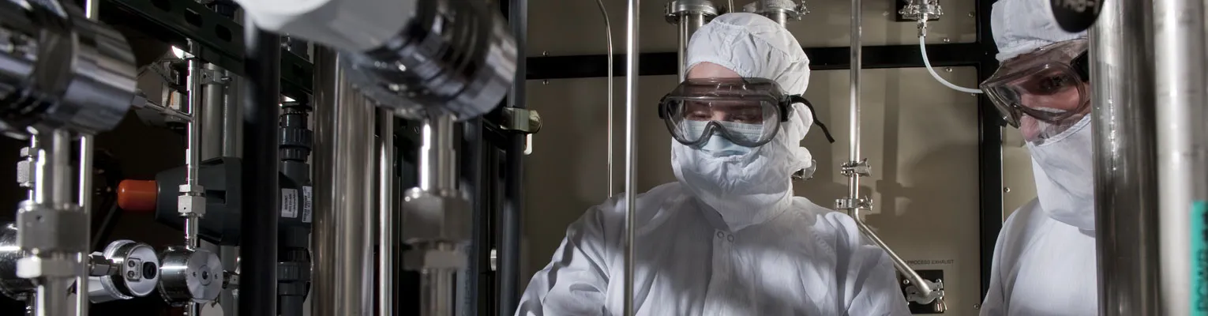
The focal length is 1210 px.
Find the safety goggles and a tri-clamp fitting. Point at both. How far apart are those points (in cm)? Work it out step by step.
Safety goggles: at (729, 110), depth ≈ 161.4 cm
Tri-clamp fitting: at (122, 272), depth ≈ 125.0 cm
Difference in the image plane ≈ 68.6 cm
Depth difference = 161.4 - 125.0 = 36.4 cm
Total distance = √(difference in the image plane² + depth difference²) = √(68.6² + 36.4²) = 77.7 cm
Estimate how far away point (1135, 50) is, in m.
0.739
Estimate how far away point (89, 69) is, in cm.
72.3
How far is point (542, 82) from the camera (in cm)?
224.6
